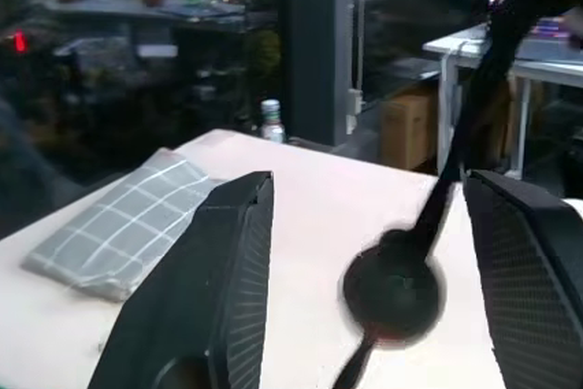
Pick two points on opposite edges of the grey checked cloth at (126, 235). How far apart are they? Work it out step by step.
Real size ≈ 19.6 cm
Opposite edges: (67, 284), (202, 172)
Size in pixels = sqrt((202 - 67)^2 + (284 - 172)^2) = 175 px
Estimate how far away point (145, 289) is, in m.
0.068
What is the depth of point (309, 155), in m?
0.807
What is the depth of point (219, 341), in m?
0.062
